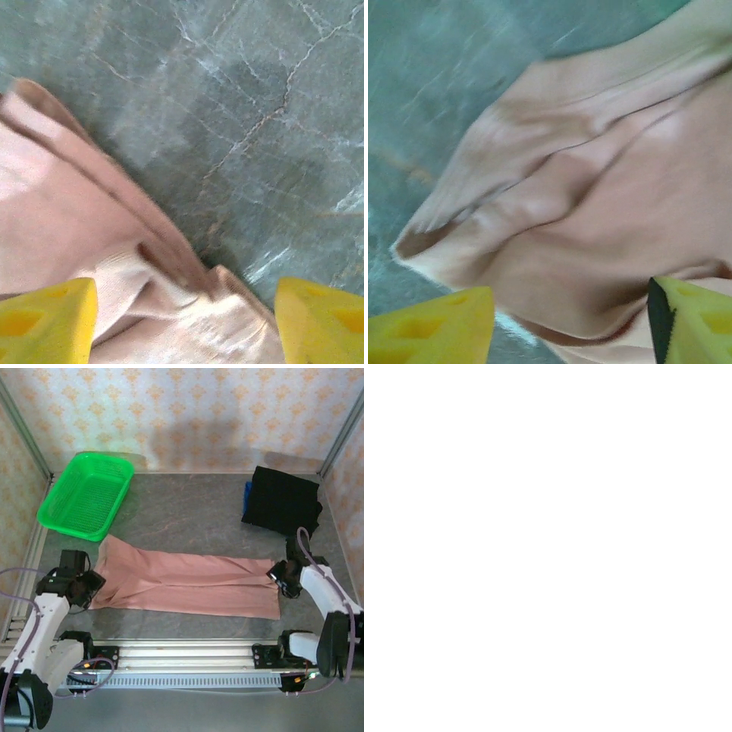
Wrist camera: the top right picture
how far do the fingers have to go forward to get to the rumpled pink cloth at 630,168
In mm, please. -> 89 millimetres
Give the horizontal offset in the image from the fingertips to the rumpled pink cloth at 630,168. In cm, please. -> 3.4 centimetres right
